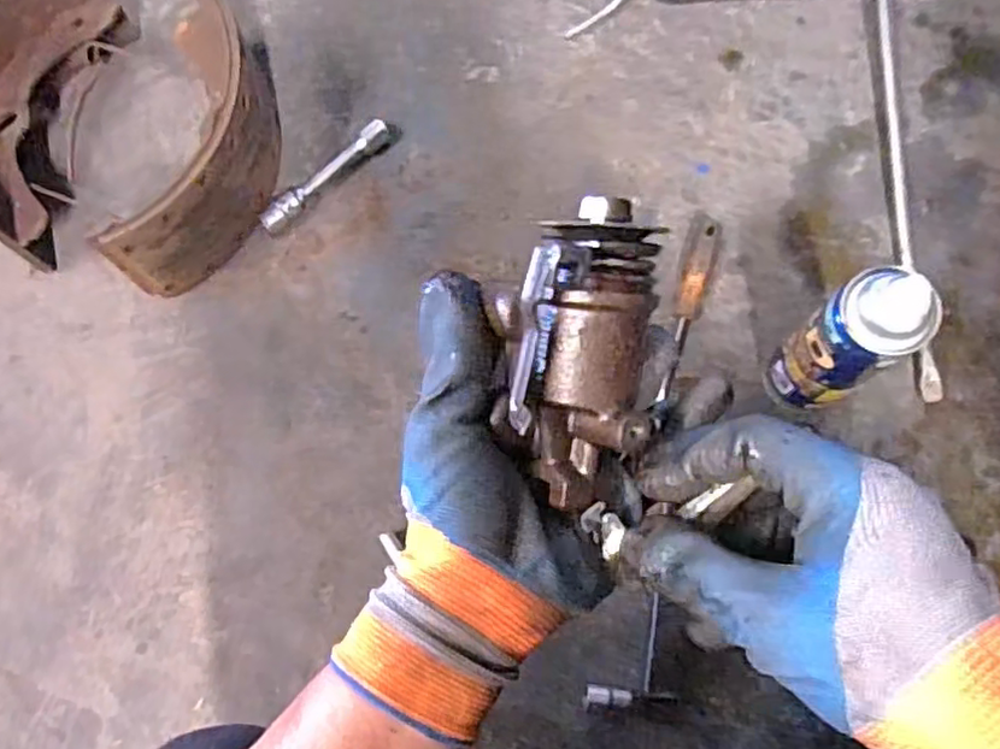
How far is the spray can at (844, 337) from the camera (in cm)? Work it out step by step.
Opposite edges: (767, 383), (935, 289)
Real size: about 14.5 cm
Apparent size = sqrt((935 - 767)^2 + (383 - 289)^2) = 193 px
Focal length: about 760 px
Distance = focal length * real size / apparent size = 760 * 14.5 / 193 = 57.1 cm
